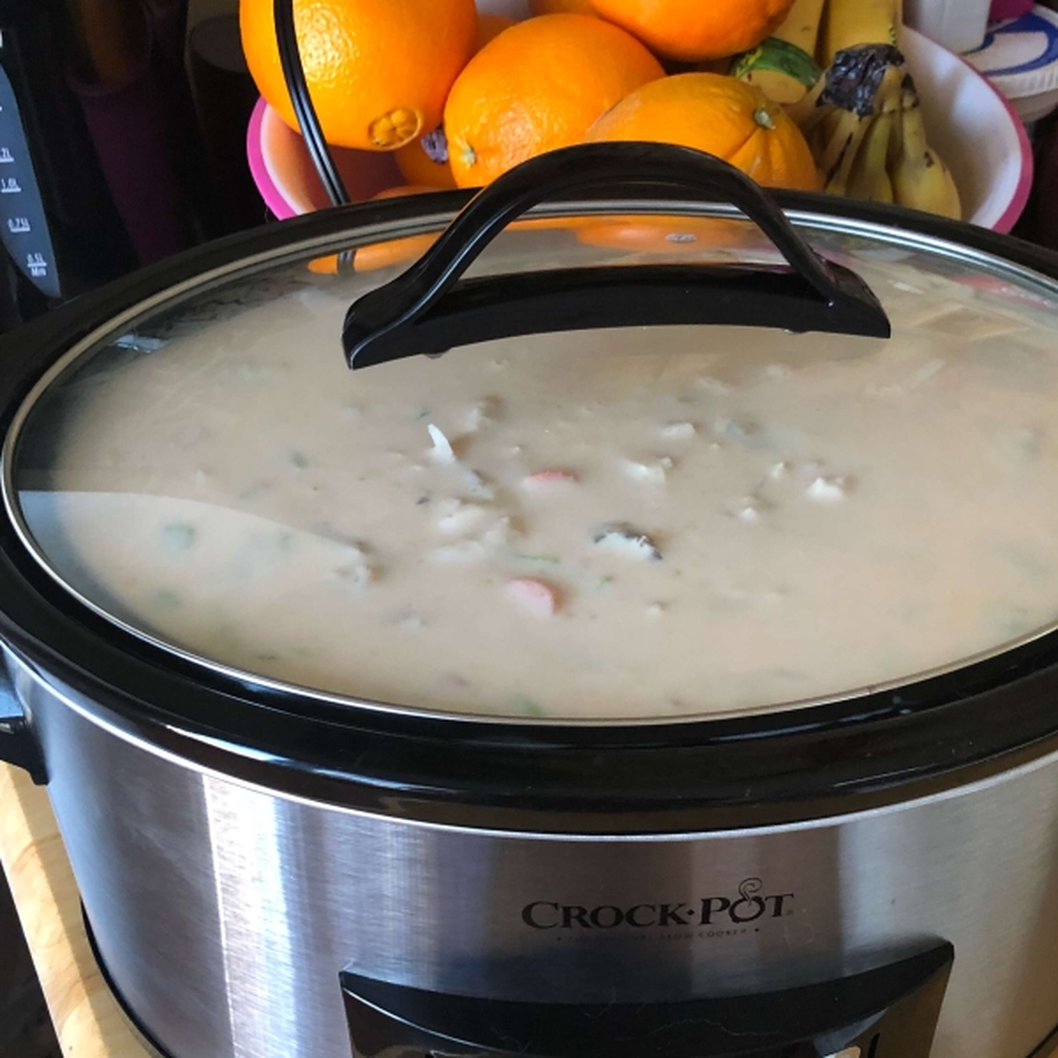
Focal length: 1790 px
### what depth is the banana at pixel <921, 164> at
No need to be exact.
approx. 0.69 m

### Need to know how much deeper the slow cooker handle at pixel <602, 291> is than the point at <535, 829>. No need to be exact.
approx. 0.08 m

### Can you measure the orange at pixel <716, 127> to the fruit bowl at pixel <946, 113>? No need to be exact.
approx. 0.17 m

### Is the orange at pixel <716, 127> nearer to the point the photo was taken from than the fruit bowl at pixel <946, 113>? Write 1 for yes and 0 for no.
1

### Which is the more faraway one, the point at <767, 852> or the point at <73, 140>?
the point at <73, 140>

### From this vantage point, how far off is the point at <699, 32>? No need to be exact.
approx. 0.69 m

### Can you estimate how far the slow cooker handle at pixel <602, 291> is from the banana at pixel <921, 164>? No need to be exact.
approx. 0.25 m

